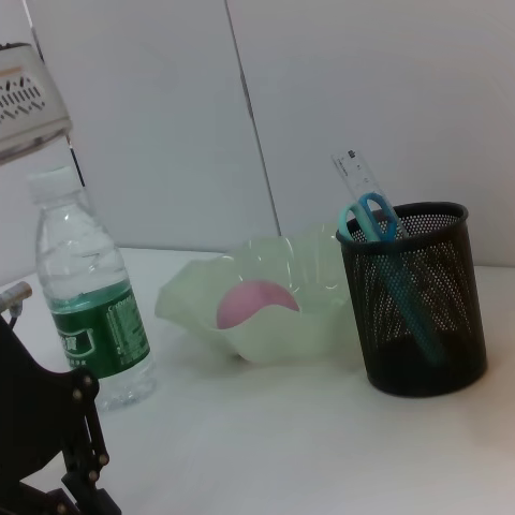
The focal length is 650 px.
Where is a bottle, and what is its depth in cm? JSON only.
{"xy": [93, 289], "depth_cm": 46.3}
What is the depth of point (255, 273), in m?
0.626
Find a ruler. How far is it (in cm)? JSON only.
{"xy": [355, 173], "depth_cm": 44.4}
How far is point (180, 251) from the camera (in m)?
0.910
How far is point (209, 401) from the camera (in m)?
0.469
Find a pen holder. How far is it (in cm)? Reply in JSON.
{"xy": [413, 297], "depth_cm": 39.4}
